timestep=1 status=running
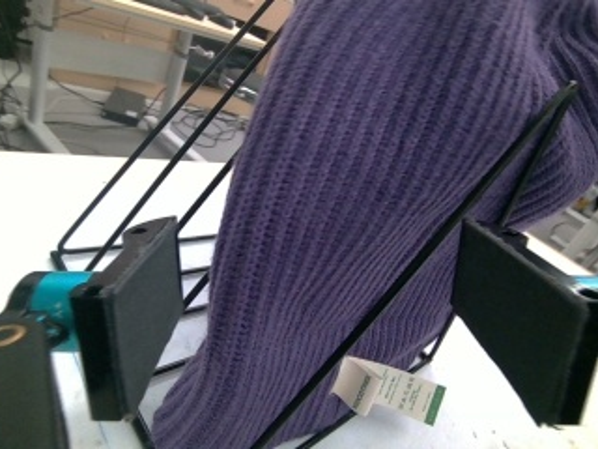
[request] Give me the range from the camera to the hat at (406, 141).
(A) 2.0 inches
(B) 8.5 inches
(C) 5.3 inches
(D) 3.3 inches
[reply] (C)
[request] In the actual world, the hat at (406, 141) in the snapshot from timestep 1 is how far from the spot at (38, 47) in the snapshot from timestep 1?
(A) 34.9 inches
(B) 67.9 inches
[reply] (B)
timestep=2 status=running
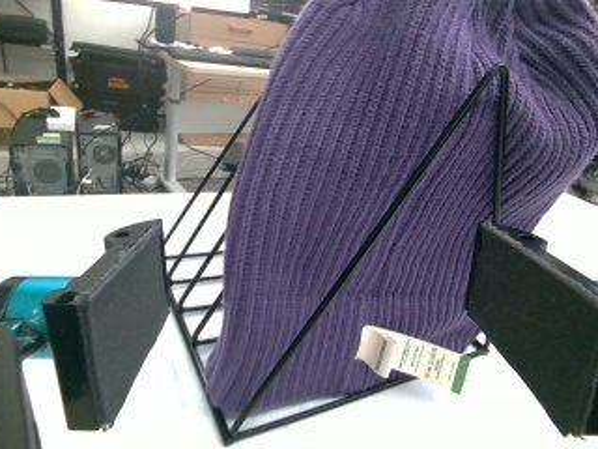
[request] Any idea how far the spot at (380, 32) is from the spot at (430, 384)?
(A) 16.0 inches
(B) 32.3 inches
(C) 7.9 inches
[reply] (C)
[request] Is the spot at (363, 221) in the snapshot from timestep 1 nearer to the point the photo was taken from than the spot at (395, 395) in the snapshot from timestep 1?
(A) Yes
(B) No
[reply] (A)
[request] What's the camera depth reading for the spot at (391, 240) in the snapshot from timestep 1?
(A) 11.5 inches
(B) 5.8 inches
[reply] (B)
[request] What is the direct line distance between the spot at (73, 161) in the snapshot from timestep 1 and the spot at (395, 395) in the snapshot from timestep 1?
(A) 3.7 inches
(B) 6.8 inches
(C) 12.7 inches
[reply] (C)
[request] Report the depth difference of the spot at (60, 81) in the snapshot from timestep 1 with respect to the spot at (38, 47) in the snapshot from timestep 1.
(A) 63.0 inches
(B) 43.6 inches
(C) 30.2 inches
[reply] (C)
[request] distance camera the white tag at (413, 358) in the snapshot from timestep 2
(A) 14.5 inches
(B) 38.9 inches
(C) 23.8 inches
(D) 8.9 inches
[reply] (D)
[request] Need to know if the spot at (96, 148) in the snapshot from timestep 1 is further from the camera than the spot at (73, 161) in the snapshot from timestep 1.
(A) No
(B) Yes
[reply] (B)
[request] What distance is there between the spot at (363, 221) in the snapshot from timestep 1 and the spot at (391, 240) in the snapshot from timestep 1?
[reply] 0.7 inches.
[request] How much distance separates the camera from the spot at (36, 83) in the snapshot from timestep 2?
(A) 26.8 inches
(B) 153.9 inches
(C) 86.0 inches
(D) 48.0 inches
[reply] (C)
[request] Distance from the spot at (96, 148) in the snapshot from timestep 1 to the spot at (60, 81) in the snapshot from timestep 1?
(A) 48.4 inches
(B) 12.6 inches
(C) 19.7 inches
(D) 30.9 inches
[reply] (D)
